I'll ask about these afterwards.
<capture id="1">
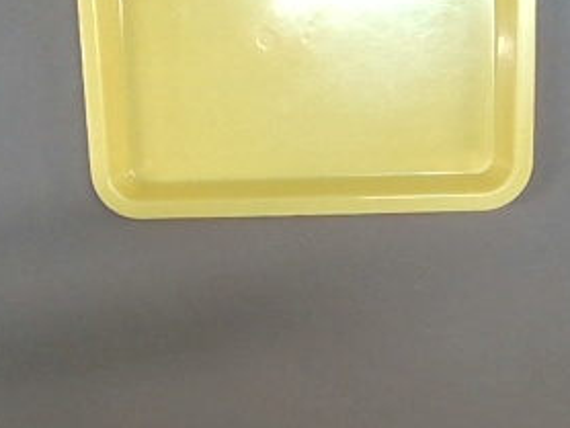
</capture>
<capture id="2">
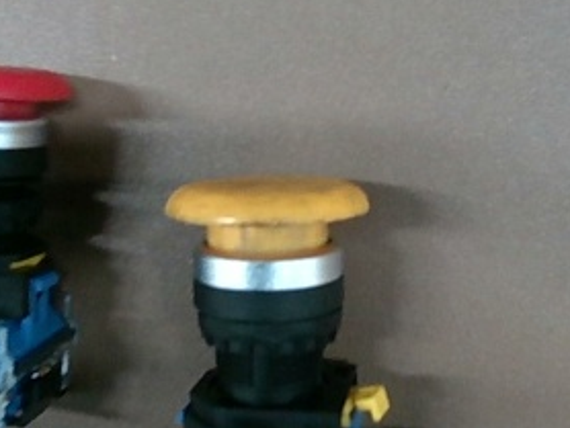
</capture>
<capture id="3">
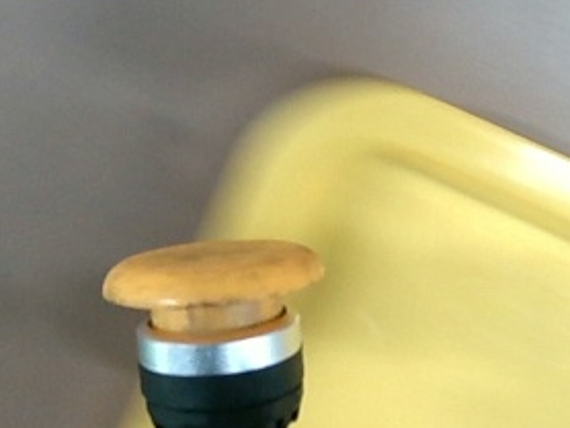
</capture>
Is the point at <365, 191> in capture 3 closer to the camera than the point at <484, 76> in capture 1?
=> Yes
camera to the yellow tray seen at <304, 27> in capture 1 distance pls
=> Approx. 602 millimeters
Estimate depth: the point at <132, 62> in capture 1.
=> Approx. 614 millimeters
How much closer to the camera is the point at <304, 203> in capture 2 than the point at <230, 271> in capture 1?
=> 500 millimeters
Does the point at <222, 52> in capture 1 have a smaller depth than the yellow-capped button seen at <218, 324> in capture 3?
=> No
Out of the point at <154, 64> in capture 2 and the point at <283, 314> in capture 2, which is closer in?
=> The point at <283, 314> in capture 2
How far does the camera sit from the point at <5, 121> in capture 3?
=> Approx. 246 millimeters
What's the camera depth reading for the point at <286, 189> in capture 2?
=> Approx. 146 millimeters
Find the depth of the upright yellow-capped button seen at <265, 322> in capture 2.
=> Approx. 143 millimeters
